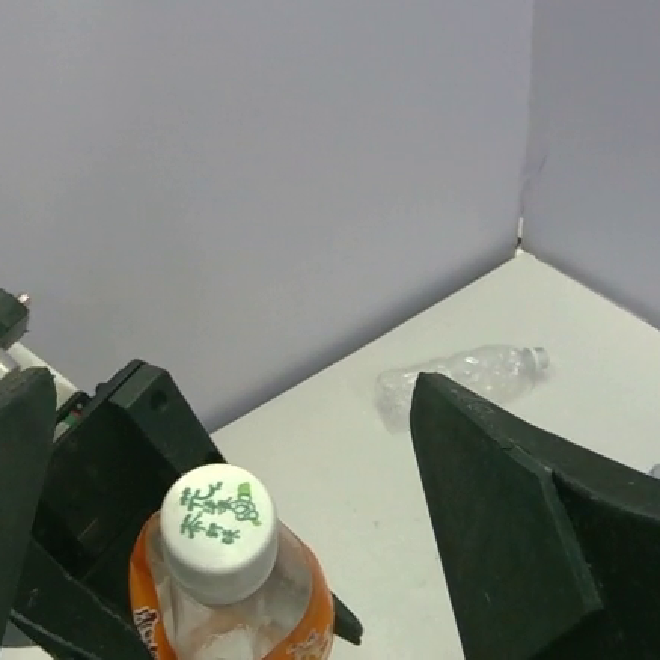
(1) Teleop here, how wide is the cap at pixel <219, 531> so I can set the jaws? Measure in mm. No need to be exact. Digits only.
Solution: 29
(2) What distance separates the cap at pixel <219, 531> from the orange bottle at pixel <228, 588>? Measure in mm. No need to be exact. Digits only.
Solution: 15
